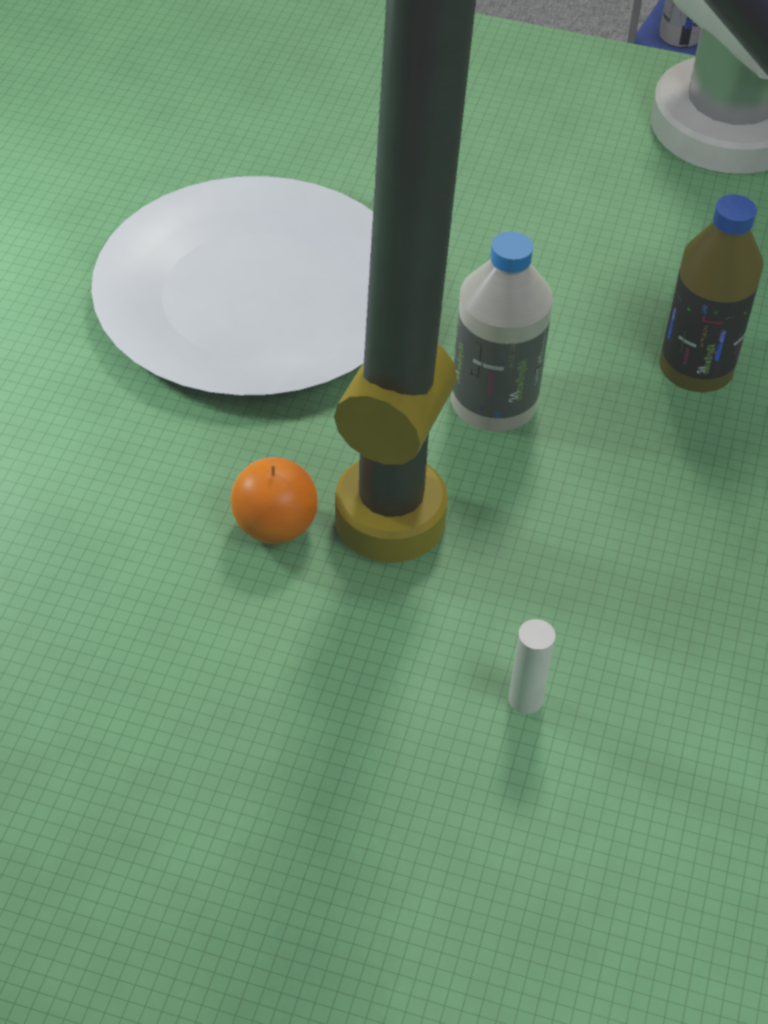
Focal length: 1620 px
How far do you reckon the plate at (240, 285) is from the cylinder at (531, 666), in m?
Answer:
0.47 m
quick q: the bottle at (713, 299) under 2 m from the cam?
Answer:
yes
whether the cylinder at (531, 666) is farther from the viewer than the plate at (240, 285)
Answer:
no
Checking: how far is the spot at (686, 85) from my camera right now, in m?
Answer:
1.50 m
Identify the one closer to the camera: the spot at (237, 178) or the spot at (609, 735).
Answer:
the spot at (609, 735)
